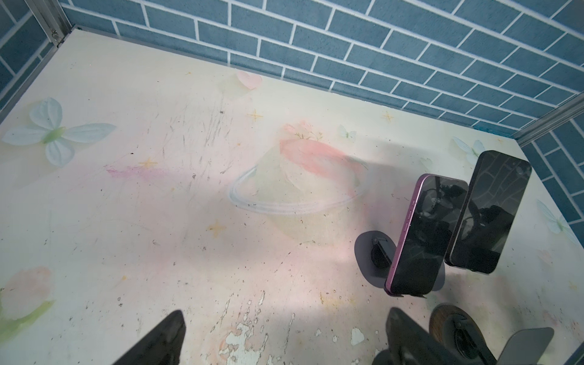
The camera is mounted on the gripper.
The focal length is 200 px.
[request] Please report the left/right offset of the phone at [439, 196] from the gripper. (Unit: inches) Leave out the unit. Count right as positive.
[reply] 7.4
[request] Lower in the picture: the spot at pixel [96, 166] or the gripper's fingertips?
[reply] the gripper's fingertips
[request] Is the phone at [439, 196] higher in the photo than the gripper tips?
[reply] yes
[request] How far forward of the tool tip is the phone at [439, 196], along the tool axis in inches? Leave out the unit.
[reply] 6.1
